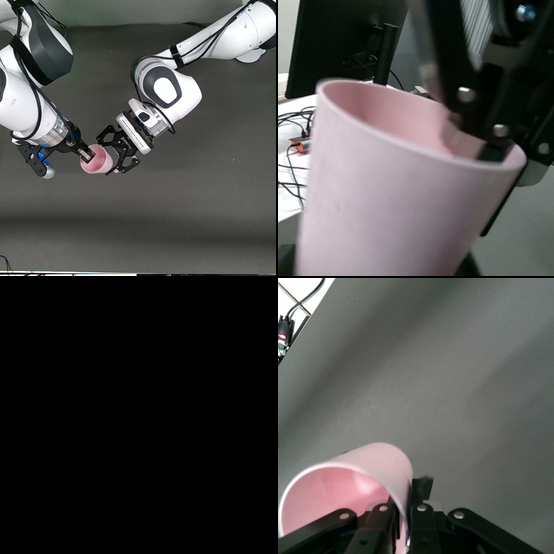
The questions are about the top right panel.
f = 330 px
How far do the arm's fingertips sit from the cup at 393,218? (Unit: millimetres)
80 mm

